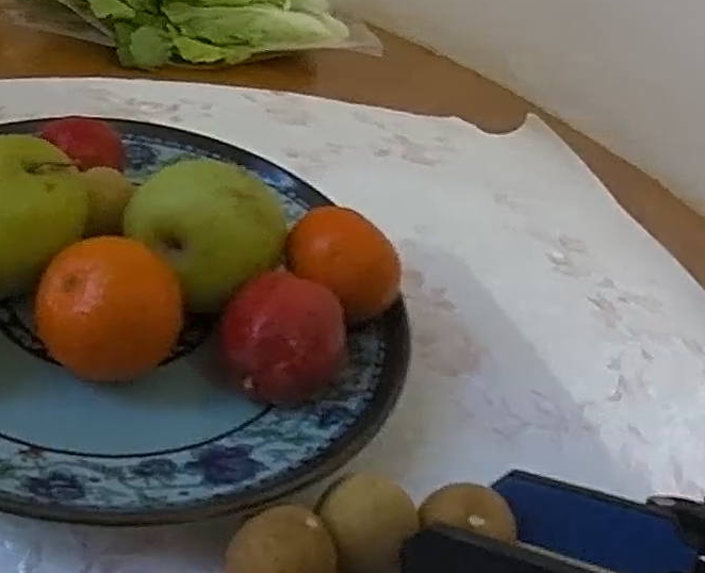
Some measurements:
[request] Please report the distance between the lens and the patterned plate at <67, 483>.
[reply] around 123 millimeters
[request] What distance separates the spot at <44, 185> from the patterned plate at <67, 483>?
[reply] around 74 millimeters
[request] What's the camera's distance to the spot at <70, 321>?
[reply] around 136 millimeters
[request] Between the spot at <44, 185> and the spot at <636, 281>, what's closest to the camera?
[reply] the spot at <44, 185>
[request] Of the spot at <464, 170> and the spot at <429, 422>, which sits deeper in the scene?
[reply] the spot at <464, 170>
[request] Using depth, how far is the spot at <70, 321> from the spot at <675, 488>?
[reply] around 217 millimeters
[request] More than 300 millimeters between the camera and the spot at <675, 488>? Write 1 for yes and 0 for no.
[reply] 0
